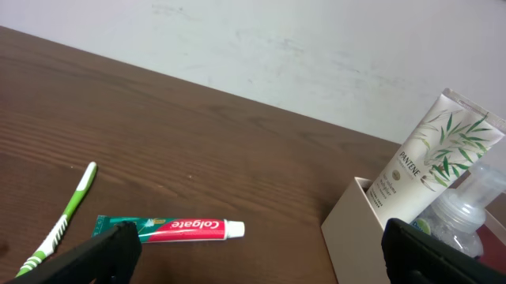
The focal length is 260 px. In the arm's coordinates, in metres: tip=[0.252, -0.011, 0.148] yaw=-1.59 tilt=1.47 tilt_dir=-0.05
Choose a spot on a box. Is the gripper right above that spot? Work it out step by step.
Box: pixel (352, 229)
Going straight down, the gripper lands: below the picture
Gap right in the picture ≈ 0.145 m
Gap up in the picture ≈ 0.120 m
Picture right, in the arm's axes = (cos(yaw), sin(yaw)) = (cos(-1.59), sin(-1.59)) = (-0.019, -1.000)
Picture up, in the arm's axes = (-sin(yaw), cos(yaw)) = (1.000, -0.019)
Move = gap right · picture right + gap up · picture up = 0.145 · (-0.019, -1.000) + 0.120 · (1.000, -0.019) = (0.117, -0.147) m
Goal = tip + move = (0.252, -0.011) + (0.117, -0.147) = (0.369, -0.158) m
Length of the move = √(0.117² + (-0.147)²) = 0.188 m
Lined up (within 0.02 m)? 0.188 ≥ 0.02, so no
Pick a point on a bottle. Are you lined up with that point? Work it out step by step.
Bottle: pixel (451, 220)
Going straight down, the gripper lands: below the picture
Gap right in the picture ≈ 0.208 m
Gap up in the picture ≈ 0.100 m
Picture right, in the arm's axes = (cos(yaw), sin(yaw)) = (cos(-1.59), sin(-1.59)) = (-0.019, -1.000)
Picture up, in the arm's axes = (-sin(yaw), cos(yaw)) = (1.000, -0.019)
Move = gap right · picture right + gap up · picture up = 0.208 · (-0.019, -1.000) + 0.100 · (1.000, -0.019) = (0.096, -0.210) m
Goal = tip + move = (0.252, -0.011) + (0.096, -0.210) = (0.348, -0.221) m
Length of the move = √(0.096² + (-0.210)²) = 0.231 m
Lined up (within 0.02 m)? 0.231 ≥ 0.02, so no
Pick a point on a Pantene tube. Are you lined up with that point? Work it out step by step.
Pantene tube: pixel (457, 131)
Going straight down, the gripper lands: below the picture
Gap right in the picture ≈ 0.164 m
Gap up in the picture ≈ 0.118 m
Picture right, in the arm's axes = (cos(yaw), sin(yaw)) = (cos(-1.59), sin(-1.59)) = (-0.019, -1.000)
Picture up, in the arm's axes = (-sin(yaw), cos(yaw)) = (1.000, -0.019)
Move = gap right · picture right + gap up · picture up = 0.164 · (-0.019, -1.000) + 0.118 · (1.000, -0.019) = (0.115, -0.166) m
Goal = tip + move = (0.252, -0.011) + (0.115, -0.166) = (0.367, -0.177) m
Length of the move = √(0.115² + (-0.166)²) = 0.202 m
Lined up (within 0.02 m)? 0.202 ≥ 0.02, so no
